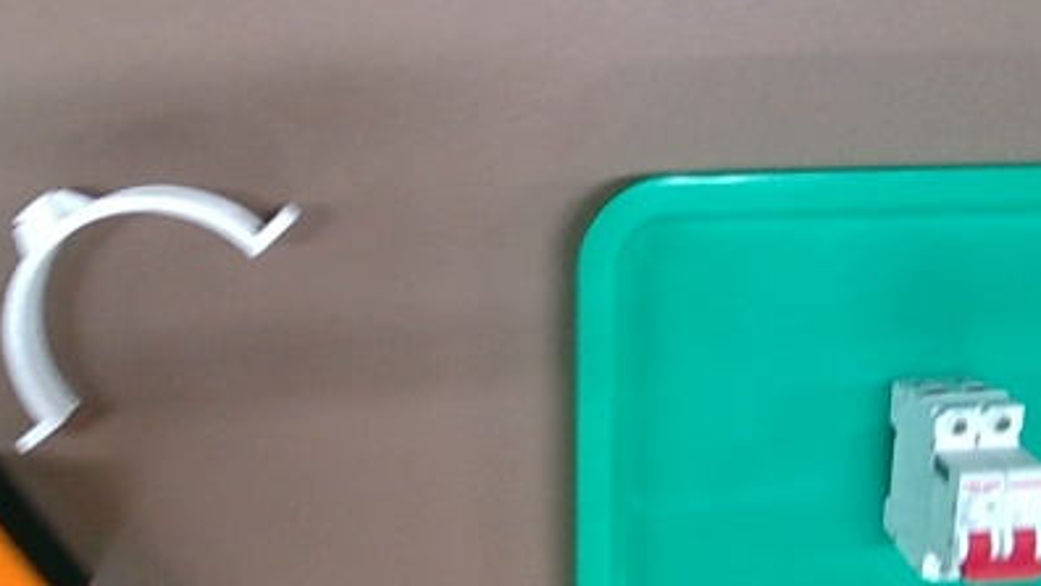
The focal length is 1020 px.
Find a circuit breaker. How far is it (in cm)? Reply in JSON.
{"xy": [966, 479], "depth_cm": 38.6}
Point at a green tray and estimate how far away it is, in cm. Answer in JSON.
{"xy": [690, 469], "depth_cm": 45.2}
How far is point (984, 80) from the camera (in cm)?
40.3
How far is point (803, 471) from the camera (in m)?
0.453
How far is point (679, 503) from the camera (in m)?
0.457
